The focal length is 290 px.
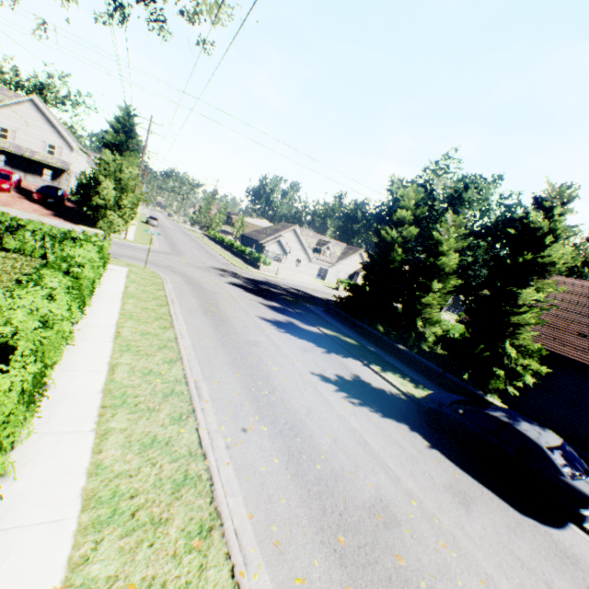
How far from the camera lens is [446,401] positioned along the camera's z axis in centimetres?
1013

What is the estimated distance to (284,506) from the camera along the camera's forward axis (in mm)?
5387

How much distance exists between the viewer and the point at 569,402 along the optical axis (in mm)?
13617

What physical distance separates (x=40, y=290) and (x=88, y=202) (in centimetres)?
1283

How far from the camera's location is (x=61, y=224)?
2602 cm

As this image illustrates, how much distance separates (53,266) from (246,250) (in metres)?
35.8

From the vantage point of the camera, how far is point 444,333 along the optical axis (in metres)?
16.3

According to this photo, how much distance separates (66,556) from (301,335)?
12937mm

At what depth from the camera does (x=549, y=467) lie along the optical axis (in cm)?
754

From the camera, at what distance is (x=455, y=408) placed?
31.8ft

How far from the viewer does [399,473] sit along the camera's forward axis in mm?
7305

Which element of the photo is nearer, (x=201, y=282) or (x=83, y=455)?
(x=83, y=455)

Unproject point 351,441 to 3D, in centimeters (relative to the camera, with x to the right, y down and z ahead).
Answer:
(153, 398, 798)

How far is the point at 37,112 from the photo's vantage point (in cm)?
3966

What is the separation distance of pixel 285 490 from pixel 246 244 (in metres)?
49.8

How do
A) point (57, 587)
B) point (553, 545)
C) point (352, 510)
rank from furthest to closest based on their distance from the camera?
point (553, 545) → point (352, 510) → point (57, 587)

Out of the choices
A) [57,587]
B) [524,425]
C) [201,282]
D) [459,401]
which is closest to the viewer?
[57,587]

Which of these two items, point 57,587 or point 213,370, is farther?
point 213,370

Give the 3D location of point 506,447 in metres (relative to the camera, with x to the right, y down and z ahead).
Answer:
(5.96, 4.30, 8.27)

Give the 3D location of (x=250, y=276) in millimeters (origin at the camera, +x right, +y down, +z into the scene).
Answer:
(-4611, -1893, 31062)

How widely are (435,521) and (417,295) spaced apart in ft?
43.8

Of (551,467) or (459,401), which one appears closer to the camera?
(551,467)

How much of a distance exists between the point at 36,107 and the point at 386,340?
53.4 m
